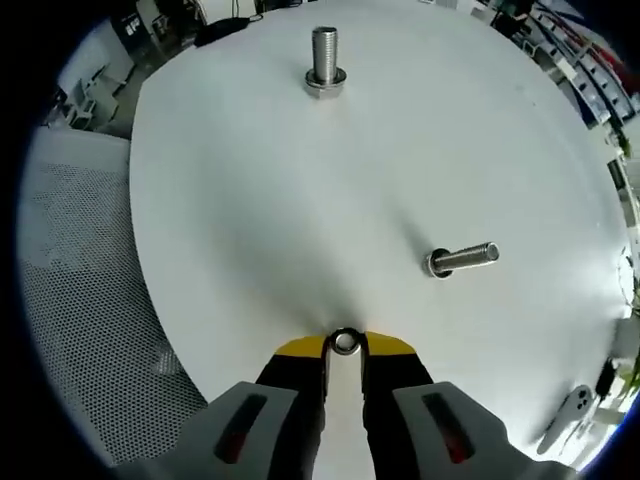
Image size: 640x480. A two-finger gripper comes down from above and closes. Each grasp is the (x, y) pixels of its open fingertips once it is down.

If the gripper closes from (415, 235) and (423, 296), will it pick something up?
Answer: No

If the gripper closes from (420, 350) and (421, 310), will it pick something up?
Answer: No

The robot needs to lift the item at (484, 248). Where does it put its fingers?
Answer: [[453, 231], [461, 288]]

